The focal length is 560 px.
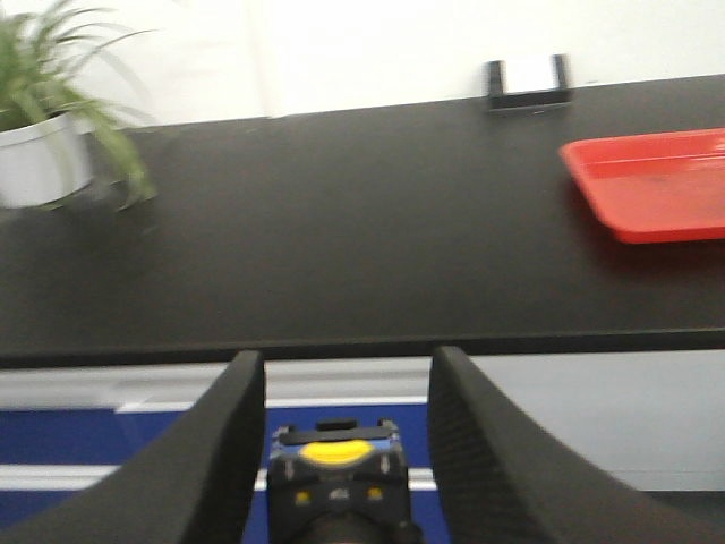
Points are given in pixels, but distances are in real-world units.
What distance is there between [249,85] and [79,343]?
29.34 inches

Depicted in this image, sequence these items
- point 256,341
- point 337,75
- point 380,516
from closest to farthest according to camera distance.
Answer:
point 380,516 → point 256,341 → point 337,75

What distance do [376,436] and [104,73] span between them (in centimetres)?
121.8

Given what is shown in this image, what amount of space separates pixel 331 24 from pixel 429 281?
2.314ft

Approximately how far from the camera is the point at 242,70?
1.180 metres

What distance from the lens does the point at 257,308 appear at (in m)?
0.614

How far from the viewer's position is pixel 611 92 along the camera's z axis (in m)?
1.069

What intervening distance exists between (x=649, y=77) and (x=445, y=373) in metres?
1.196

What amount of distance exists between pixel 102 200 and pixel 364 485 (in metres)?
0.851

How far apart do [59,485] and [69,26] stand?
0.928 m

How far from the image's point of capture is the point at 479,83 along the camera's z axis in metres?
1.141

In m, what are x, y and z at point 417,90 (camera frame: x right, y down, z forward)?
(0.137, -0.326, 1.162)

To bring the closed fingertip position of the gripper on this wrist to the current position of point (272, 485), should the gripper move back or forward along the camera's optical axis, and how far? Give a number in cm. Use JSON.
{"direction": "forward", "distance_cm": 10.2}

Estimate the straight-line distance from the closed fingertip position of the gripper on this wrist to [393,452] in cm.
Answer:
11.0

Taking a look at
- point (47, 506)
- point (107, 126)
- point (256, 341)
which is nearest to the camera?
point (256, 341)

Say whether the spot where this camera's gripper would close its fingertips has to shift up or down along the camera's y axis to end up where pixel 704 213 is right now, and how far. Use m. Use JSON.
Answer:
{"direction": "up", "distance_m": 0.069}

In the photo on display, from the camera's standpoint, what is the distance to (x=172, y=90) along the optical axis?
1218mm

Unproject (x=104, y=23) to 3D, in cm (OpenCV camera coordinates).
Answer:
(-50.8, -46.2, 116.0)

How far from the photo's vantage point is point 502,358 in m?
0.535

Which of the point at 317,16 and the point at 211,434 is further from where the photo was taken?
the point at 317,16

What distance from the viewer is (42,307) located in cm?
67.5

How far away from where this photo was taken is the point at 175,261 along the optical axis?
2.391ft

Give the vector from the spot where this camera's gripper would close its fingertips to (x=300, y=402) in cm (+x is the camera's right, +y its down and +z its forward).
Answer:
(-5.5, 13.8, 48.2)

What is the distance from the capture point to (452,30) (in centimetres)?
109.2

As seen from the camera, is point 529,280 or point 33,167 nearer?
point 529,280

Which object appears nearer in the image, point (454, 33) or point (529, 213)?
point (529, 213)

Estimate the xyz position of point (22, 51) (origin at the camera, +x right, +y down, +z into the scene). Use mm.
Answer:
(-541, -321, 923)
